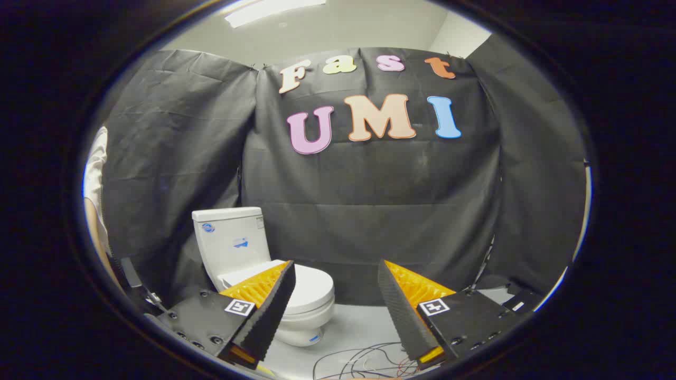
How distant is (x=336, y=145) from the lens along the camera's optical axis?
2.796 ft

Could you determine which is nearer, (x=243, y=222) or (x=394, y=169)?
(x=243, y=222)

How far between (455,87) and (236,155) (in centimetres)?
145.8

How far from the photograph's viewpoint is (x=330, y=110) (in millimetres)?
833

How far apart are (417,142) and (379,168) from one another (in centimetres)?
25.0

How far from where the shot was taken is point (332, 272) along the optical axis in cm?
87.8

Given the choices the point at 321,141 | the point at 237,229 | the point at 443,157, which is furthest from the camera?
the point at 321,141

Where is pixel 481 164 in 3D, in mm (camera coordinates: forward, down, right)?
(683, -197, 743)

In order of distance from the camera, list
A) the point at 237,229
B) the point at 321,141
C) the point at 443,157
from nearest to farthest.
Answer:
the point at 237,229, the point at 443,157, the point at 321,141

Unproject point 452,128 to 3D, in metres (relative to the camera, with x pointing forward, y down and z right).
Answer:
(0.702, -0.412, 0.578)

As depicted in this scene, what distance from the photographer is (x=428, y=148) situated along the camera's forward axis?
74.6cm

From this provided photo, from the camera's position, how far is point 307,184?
0.911m

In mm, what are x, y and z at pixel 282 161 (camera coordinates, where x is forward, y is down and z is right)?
(952, -238, -347)

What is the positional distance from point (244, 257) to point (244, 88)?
1.274 meters

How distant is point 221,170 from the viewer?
0.824m

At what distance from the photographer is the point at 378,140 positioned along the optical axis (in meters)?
0.798

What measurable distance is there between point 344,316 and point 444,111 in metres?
1.338

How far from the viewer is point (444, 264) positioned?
0.743 m

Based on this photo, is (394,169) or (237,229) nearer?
(237,229)

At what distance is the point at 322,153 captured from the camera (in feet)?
2.884

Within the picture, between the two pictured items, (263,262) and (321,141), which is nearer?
(263,262)

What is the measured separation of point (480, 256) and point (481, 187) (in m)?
0.449

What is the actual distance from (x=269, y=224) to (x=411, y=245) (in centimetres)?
80.3
